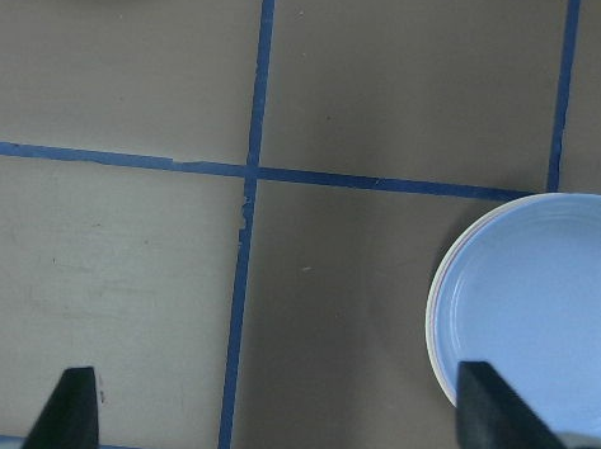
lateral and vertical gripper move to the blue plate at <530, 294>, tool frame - Right 229 mm; down 80 mm
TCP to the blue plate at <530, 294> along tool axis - 307 mm
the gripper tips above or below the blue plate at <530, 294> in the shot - Below
